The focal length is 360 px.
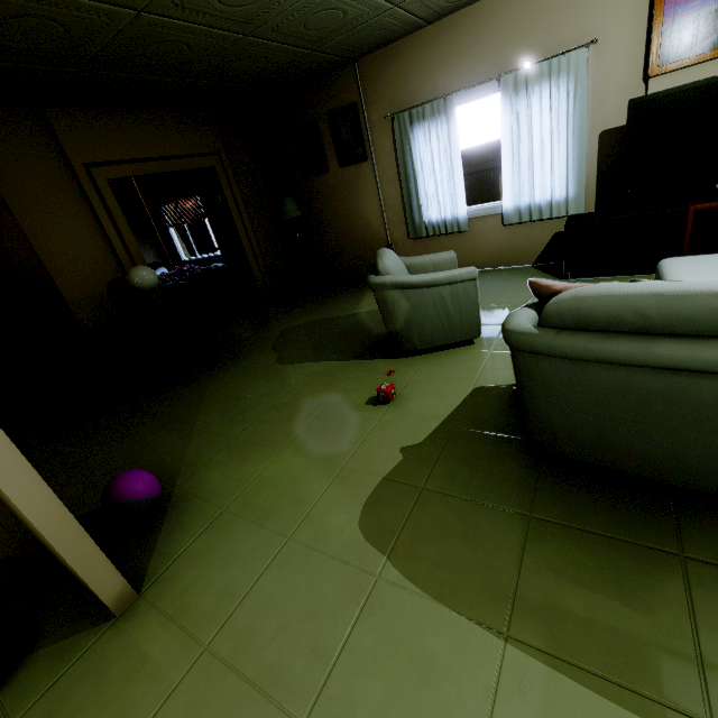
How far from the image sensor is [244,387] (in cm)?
339

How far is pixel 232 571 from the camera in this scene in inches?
65.4

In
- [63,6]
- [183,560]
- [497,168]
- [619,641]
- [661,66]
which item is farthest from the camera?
[497,168]

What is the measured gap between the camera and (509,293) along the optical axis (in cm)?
395

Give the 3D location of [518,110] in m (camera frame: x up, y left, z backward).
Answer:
(2.72, -1.75, -3.94)

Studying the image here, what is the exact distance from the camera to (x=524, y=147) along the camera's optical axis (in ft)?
13.4

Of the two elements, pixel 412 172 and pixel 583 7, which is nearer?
pixel 583 7

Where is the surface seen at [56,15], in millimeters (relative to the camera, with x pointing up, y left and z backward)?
(2172, 1910, -2268)

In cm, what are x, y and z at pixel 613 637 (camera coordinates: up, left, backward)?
(-88, -80, -113)

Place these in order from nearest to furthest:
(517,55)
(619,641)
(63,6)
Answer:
(619,641), (63,6), (517,55)

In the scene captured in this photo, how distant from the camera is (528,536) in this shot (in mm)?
1481

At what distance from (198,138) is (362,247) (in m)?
2.68

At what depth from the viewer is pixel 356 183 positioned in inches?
210

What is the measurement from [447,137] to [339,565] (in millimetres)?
4754

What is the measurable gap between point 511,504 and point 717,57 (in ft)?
13.9

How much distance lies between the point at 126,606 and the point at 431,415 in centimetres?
184

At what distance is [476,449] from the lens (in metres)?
1.99

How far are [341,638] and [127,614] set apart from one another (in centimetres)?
101

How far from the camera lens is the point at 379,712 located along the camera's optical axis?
43.4 inches

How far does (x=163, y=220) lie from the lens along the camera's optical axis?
783 centimetres

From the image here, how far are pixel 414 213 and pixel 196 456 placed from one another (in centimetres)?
417

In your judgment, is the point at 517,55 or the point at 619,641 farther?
the point at 517,55

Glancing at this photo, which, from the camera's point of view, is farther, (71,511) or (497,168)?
(497,168)
